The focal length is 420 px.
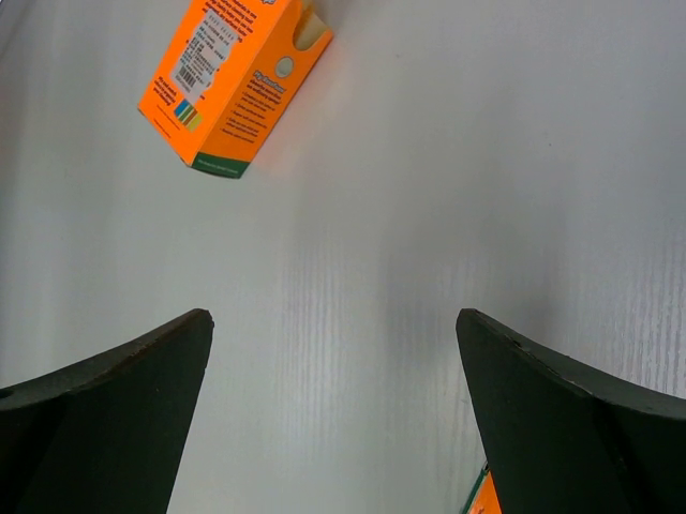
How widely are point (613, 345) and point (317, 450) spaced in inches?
6.75

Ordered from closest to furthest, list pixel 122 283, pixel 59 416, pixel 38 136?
pixel 59 416, pixel 122 283, pixel 38 136

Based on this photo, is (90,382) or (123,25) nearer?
(90,382)

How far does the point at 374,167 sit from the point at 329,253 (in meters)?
0.058

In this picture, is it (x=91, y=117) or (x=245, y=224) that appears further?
(x=91, y=117)

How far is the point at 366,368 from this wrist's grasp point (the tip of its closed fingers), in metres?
0.105

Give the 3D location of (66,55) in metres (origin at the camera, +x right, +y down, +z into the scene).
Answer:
(-0.270, -0.201, 0.406)

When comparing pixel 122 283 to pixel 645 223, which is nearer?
pixel 645 223

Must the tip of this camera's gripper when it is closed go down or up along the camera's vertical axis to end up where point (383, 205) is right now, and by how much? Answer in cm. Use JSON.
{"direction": "up", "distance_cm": 5.2}

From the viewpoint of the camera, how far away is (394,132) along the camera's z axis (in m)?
0.243

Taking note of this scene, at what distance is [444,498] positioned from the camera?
0.716ft

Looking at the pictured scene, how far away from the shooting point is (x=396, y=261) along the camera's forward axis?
0.239 m

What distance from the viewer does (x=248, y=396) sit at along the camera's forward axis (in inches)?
11.06

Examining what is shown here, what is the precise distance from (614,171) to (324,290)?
0.164 meters

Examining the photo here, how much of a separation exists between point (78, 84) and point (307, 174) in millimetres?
282

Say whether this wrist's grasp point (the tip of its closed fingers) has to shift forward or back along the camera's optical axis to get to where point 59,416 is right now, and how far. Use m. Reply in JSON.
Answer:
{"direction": "back", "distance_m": 0.077}

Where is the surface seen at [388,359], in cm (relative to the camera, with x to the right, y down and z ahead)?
(2.6, 5.6, 23.7)

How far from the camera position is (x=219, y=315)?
0.973 ft

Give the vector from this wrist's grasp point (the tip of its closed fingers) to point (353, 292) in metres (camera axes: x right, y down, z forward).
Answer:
(0.010, -0.001, 0.101)

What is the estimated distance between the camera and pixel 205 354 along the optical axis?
0.474ft

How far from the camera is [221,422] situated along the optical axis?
290 mm

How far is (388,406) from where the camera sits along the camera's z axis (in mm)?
236

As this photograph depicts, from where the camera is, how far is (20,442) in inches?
2.52

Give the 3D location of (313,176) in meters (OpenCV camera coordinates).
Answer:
(-0.019, -0.054, 0.267)

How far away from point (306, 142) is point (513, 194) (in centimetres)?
13.2

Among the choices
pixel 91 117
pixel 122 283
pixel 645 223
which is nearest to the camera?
pixel 645 223

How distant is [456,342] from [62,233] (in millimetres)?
372
